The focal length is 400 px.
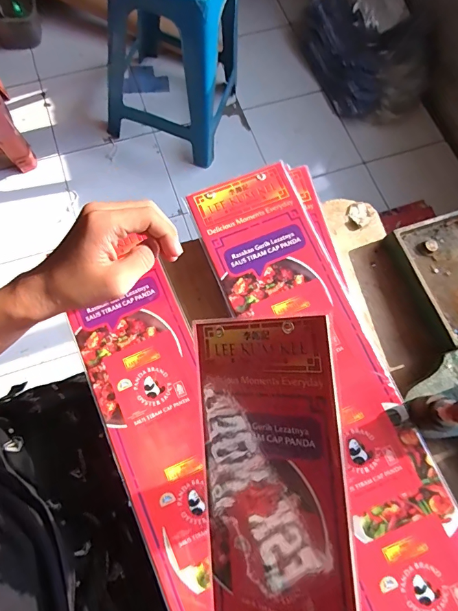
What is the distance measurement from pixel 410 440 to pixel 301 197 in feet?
0.82

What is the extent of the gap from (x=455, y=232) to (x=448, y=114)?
115.2cm

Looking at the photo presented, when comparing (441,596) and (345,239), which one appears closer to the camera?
(441,596)

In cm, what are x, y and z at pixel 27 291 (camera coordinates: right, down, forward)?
(-16.6, -1.2, 31.2)

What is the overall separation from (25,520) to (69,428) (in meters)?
0.10

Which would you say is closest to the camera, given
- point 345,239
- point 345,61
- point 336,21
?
point 345,239

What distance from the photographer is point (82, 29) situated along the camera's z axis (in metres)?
1.37

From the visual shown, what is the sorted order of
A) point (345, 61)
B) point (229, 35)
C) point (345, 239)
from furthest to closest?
point (345, 61)
point (229, 35)
point (345, 239)

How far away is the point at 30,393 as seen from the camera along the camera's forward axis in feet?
1.75

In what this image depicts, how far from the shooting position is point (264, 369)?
0.29 meters

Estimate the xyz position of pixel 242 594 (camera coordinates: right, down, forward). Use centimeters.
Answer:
(0.8, 20.5, 30.0)

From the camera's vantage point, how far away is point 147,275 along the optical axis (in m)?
0.41

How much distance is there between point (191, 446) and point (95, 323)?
15.4 cm

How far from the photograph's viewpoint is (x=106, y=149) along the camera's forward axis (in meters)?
1.32

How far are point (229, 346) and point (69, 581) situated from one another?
0.28 m

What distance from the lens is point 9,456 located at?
417 millimetres

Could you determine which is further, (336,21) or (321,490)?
(336,21)

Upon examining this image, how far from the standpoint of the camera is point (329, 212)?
462 mm

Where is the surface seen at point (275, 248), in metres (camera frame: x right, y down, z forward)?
(0.045, -0.059, 0.402)

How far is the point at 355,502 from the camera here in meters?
0.36

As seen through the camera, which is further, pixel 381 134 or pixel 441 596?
pixel 381 134

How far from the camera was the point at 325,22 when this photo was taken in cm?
133.6

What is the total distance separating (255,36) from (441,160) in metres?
0.83
